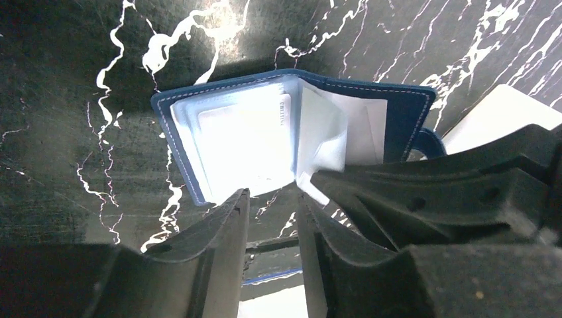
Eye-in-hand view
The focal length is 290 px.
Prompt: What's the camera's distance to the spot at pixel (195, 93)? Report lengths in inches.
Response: About 6.2 in from the camera.

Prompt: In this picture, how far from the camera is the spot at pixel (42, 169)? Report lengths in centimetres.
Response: The spot at pixel (42, 169) sits about 15.7 cm away.

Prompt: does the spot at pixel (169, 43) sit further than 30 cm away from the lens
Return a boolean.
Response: False

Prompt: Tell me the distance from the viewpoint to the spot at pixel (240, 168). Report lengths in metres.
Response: It's 0.202 m away.

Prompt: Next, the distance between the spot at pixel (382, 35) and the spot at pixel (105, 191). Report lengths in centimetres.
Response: ~20.9 cm

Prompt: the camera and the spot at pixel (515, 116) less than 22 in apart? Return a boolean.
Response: True

